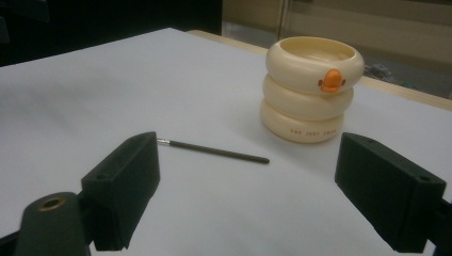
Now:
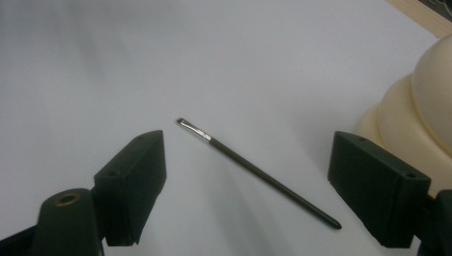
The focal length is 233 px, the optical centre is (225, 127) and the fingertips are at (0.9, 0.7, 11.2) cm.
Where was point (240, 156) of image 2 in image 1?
[194, 145]
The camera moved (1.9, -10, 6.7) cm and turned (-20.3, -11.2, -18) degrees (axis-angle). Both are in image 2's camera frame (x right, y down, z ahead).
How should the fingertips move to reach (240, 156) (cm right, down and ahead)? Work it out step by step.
Same point in image 1: (194, 145)
Lens distortion: small
With the camera's turn undone = (194, 145) rotated by (20.3, 11.2, 18) degrees = (248, 58)
Parallax in y = 58 - 156 = -98 px
Pixels from centre = 58 - 127 = -69 px
Depth = (focal length * move down - pixels from centre * move ahead) / parallax = (233 * (-10) - (-69) * 6.7) / (-98) = (-2330 - (-462.3)) / (-98) = -1867.7 / (-98) = 19.1 cm
Right of the camera = (x - centre x) * depth / focal length = (240 - 225) * 19.1 / 233 = 1.2 cm
Down from the camera = (y - centre y) * depth / focal length = (156 - 127) * 19.1 / 233 = 2.4 cm
Offset = (right, down, depth) - fingertips = (1.2, 2.4, 19.1) - (0.9, 0.7, 11.2) = (0.3, 1.7, 7.9) cm
Would the fingertips close on that exact spot? no
